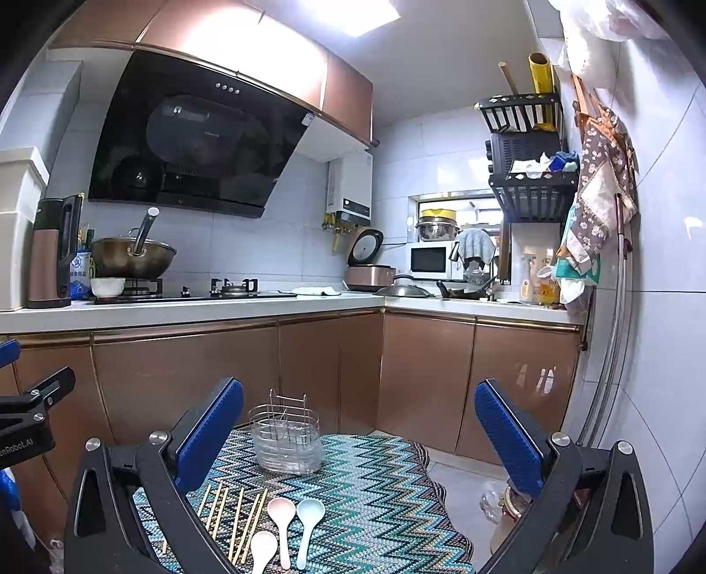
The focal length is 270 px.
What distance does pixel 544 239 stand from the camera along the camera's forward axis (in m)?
1.27

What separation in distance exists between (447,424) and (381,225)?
1412 mm

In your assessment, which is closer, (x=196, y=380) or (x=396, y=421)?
(x=196, y=380)

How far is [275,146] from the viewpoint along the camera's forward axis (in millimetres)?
1025

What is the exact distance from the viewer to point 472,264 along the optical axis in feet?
4.53

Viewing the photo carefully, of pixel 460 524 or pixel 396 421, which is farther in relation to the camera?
pixel 396 421

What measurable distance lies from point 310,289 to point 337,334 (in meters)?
0.25

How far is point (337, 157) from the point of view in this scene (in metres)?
1.57

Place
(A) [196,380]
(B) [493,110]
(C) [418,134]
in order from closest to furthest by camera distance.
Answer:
(A) [196,380] → (B) [493,110] → (C) [418,134]

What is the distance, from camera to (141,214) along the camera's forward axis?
2.758ft

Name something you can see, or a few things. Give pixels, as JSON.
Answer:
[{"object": "wire utensil holder", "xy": [287, 441]}]

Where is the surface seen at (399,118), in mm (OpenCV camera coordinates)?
(317, -1453, 1802)

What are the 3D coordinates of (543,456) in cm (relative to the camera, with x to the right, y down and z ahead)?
(5.9, 5.0, 6.2)

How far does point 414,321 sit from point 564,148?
3.647ft

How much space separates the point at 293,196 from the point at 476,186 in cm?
116.2

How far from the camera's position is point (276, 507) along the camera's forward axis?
0.36 m

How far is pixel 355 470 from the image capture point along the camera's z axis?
1.670 feet

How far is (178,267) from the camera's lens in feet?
3.33
